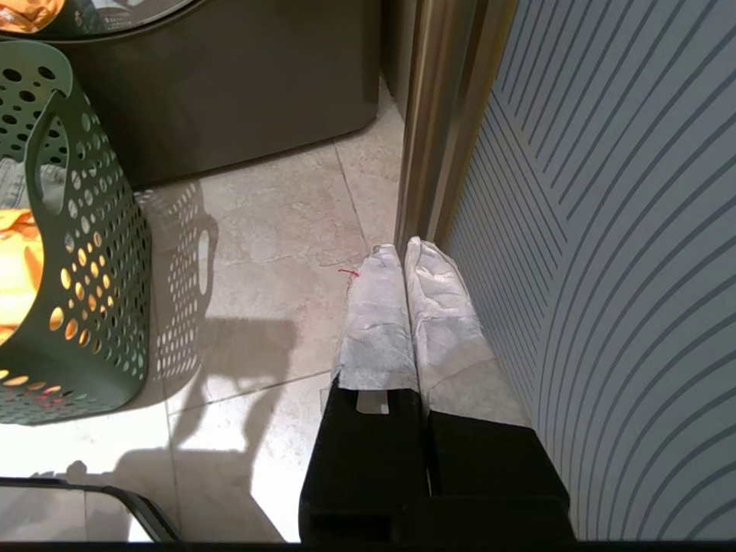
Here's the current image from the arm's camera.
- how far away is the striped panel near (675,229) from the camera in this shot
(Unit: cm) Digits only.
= 20.5
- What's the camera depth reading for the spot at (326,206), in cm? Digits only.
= 80.3
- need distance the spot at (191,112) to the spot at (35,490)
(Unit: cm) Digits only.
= 50.2
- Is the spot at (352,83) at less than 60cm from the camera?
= nope
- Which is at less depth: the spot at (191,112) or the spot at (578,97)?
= spot at (578,97)
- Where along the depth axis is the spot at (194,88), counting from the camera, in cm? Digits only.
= 66.2
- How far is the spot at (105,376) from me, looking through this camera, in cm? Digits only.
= 55.4
